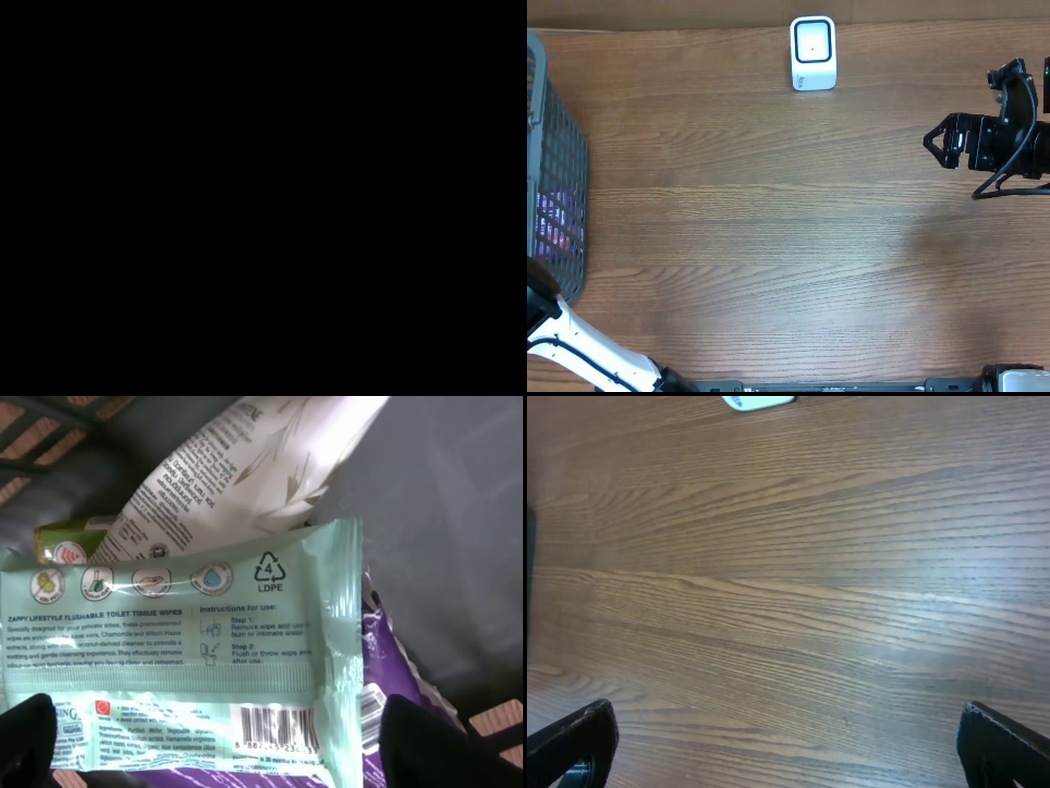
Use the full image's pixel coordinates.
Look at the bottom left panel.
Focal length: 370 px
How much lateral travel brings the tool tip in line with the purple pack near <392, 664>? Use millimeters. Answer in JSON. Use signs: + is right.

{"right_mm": 62}

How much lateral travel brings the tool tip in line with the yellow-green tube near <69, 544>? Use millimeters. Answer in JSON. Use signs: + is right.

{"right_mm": -65}

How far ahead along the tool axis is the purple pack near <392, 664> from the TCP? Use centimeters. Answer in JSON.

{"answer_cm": 3.0}

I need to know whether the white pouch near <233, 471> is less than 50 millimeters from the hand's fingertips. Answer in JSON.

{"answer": false}

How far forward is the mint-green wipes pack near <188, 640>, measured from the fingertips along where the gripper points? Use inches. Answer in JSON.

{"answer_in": 1.0}

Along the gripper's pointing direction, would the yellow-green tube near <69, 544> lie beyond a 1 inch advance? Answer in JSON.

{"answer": true}

